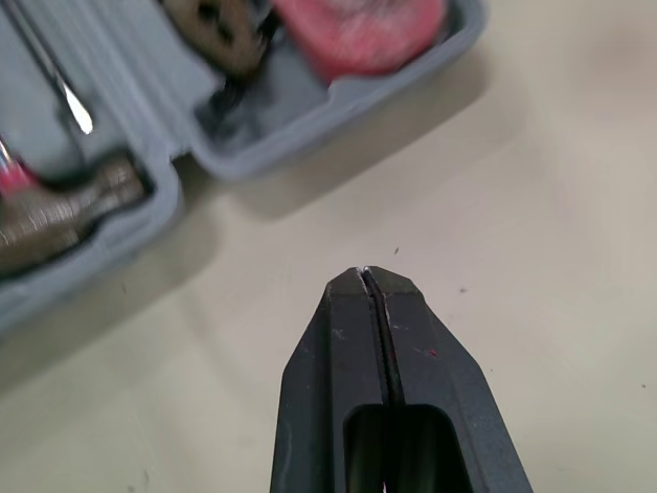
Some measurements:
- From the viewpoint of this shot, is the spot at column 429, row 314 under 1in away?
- No.
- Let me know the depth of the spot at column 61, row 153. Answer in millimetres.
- About 142mm.
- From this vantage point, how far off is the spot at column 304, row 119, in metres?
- About 0.142m.
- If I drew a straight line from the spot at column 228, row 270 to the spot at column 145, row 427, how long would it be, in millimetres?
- About 60mm.
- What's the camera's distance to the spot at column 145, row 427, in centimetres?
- About 13.8cm.
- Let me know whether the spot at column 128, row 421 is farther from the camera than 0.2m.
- No.
